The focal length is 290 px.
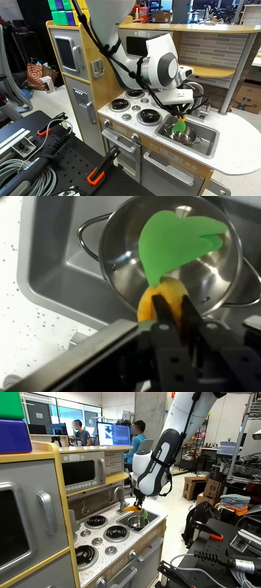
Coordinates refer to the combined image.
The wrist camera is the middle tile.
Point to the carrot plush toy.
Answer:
(165, 258)

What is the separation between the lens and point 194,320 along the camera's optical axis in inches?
5.31

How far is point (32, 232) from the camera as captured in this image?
0.999 feet

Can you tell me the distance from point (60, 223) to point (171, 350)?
268mm

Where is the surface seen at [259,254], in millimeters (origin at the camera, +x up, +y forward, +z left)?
(36, 266, -116)

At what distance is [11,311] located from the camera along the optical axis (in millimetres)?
363

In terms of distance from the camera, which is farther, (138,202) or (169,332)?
(138,202)

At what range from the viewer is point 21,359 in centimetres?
39.6

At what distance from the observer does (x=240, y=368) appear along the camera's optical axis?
0.093 m

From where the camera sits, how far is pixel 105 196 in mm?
313

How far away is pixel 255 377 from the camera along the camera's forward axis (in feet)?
0.293

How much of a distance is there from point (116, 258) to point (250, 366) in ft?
0.601

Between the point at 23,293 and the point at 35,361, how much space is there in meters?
0.101

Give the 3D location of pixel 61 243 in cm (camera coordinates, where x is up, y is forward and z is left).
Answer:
(6.1, 34.7, 8.3)

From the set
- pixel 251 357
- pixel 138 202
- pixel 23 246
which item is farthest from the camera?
pixel 23 246

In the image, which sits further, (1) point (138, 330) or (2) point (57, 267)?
(2) point (57, 267)

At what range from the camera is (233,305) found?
0.264 m

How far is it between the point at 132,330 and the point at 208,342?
0.100 feet
